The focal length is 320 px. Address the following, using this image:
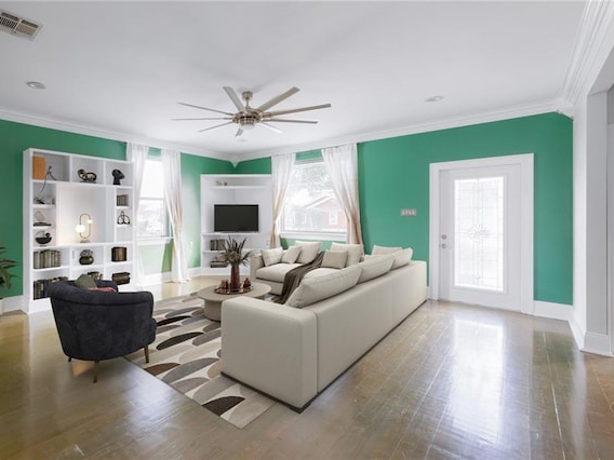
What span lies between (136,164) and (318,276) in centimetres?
488

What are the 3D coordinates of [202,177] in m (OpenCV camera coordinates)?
(-2.32, -1.16, 7.05)

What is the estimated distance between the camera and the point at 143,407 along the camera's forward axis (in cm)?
225

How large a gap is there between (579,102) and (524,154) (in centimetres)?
90

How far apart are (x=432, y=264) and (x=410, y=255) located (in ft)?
2.77

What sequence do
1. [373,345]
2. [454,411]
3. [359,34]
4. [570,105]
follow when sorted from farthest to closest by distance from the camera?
[570,105] → [373,345] → [359,34] → [454,411]

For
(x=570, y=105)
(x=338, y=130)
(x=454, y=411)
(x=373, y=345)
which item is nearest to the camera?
(x=454, y=411)

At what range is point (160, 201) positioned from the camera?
6517mm

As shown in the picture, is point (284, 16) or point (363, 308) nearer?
point (284, 16)

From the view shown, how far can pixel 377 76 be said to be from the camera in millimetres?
3492

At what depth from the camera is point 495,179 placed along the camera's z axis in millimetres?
4786

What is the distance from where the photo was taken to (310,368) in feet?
7.49

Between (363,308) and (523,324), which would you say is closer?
(363,308)

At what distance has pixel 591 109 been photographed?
3237 mm

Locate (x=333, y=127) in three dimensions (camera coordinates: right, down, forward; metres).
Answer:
(0.45, -1.73, 5.47)

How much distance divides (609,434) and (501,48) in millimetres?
3061

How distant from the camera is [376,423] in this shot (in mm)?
2104

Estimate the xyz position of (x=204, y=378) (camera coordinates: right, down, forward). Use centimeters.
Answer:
(-85, 124, 265)

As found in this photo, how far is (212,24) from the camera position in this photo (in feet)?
8.20

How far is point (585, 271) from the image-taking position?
332 cm

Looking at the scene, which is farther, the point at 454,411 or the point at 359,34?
the point at 359,34

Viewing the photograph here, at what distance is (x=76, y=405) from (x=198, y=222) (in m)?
5.14

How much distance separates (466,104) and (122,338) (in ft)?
15.9
